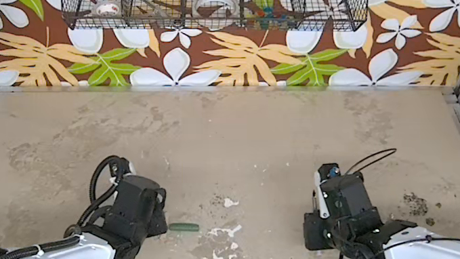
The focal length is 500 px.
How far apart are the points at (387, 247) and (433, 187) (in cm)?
46.4
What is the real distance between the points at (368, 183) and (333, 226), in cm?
29.1
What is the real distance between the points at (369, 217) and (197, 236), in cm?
35.9
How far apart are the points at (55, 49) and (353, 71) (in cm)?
72.8
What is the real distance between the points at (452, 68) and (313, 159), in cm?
44.3
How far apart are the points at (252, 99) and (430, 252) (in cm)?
68.3
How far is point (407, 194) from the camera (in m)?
1.043
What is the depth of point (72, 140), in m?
1.129
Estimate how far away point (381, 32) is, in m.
1.137
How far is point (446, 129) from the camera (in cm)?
116.3
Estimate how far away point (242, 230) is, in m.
0.983
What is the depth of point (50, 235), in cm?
98.1
